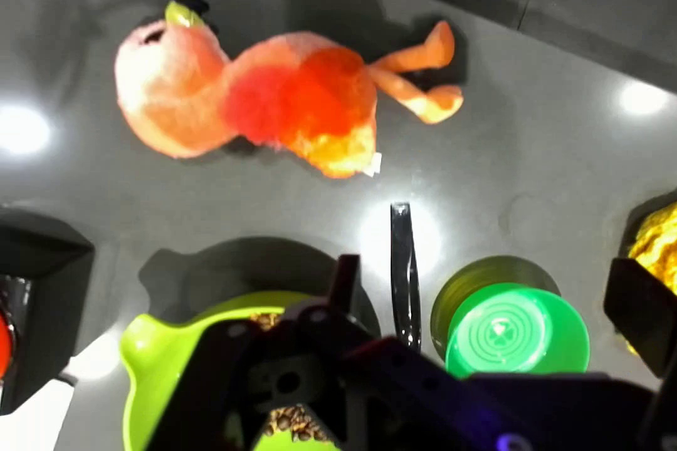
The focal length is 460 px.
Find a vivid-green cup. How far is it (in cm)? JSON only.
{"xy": [516, 327], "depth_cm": 41.9}
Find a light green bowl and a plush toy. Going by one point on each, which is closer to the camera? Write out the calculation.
Light green bowl: at (157, 343), depth ≈ 32.2 cm
Plush toy: at (288, 96), depth ≈ 28.6 cm
Comparison: 28.6 < 32.2
Answer: plush toy
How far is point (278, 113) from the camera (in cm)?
28.6
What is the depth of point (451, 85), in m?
0.366
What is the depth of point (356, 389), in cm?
9.2
